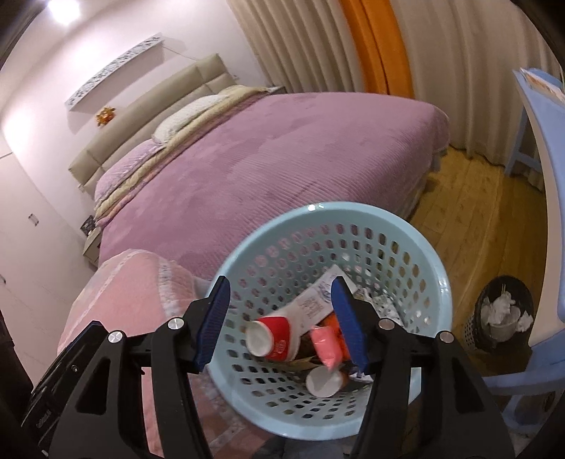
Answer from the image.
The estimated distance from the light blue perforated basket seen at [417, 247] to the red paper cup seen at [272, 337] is 19.3 cm.
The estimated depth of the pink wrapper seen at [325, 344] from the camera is 23.4 cm.
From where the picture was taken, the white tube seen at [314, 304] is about 29.8 cm away.
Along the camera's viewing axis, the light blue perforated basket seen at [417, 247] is 19.2 cm out.
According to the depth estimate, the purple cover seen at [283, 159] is 72.9 cm from the camera.
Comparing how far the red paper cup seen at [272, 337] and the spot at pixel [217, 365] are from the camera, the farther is the red paper cup seen at [272, 337].
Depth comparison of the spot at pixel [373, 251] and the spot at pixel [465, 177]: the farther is the spot at pixel [465, 177].
